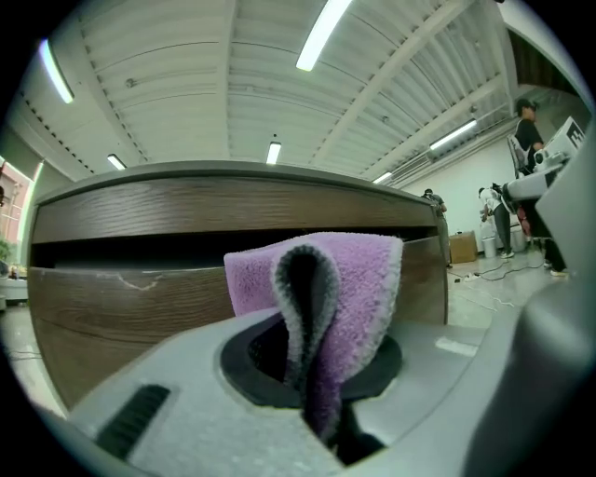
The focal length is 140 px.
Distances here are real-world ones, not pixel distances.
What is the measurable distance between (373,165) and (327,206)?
4.340 meters

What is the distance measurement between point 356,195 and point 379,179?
445.9cm

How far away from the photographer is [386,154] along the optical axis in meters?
3.045

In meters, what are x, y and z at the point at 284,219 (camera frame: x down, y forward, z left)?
(-0.013, 0.124, 0.016)

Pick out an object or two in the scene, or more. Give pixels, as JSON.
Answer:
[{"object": "cloth", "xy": [320, 303]}]

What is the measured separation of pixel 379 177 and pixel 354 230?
4450 mm

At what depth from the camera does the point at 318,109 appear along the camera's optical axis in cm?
184.2

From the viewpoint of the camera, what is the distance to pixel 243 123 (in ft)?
6.226

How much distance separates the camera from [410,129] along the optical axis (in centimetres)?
215.2

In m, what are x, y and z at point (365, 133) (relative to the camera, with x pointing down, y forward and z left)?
(-2.069, 2.398, -1.287)

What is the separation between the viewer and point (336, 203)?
0.151m

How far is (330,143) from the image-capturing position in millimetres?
2493

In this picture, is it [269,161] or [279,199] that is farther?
[269,161]

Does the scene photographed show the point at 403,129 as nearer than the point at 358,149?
Yes

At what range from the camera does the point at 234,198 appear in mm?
110

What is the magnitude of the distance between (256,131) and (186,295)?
2.882m

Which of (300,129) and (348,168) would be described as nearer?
(300,129)

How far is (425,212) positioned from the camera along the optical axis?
25.3 centimetres
